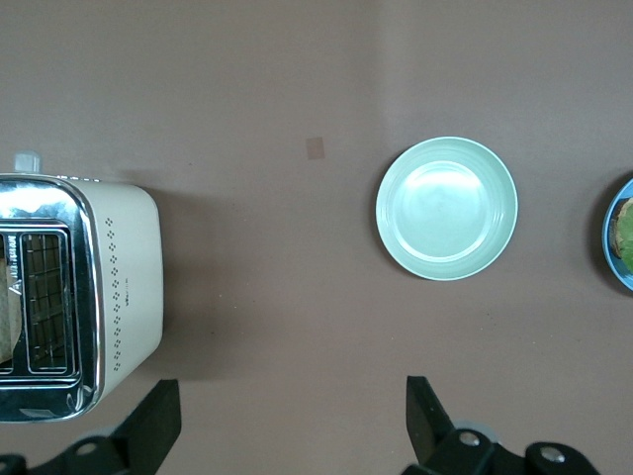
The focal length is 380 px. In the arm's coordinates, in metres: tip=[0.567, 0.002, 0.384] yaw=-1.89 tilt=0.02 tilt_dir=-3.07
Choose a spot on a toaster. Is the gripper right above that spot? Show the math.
Toaster: at (82, 257)
Where the gripper would land: (310, 255)
Gap right in the image ≈ -0.215 m
Gap up in the image ≈ 0.030 m
Image right, in the arm's axes = (cos(yaw), sin(yaw)) = (cos(-1.89), sin(-1.89)) = (-0.314, -0.949)
Image up, in the arm's axes = (-sin(yaw), cos(yaw)) = (0.949, -0.314)
Move = gap right × image right + gap up × image up = -0.215 × (-0.314, -0.949) + 0.030 × (0.949, -0.314) = (0.096, 0.195) m
Target = tip + move = (0.567, 0.002) + (0.096, 0.195) = (0.663, 0.197) m
Length of the move = √(0.096² + 0.195²) = 0.217 m
Lined up (within 0.02 m)? 0.217 ≥ 0.02, so no
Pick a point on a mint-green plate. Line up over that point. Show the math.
Mint-green plate: at (447, 203)
Where the gripper would land: (310, 255)
Gap right in the image ≈ 0.197 m
Gap up in the image ≈ 0.070 m
Image right, in the arm's axes = (cos(yaw), sin(yaw)) = (cos(-1.89), sin(-1.89)) = (-0.314, -0.949)
Image up, in the arm's axes = (-sin(yaw), cos(yaw)) = (0.949, -0.314)
Move = gap right × image right + gap up × image up = 0.197 × (-0.314, -0.949) + 0.070 × (0.949, -0.314) = (0.005, -0.209) m
Target = tip + move = (0.567, 0.002) + (0.005, -0.209) = (0.572, -0.207) m
Length of the move = √(0.005² + (-0.209)²) = 0.209 m
Lined up already (within 0.02 m)? 0.209 ≥ 0.02, so no
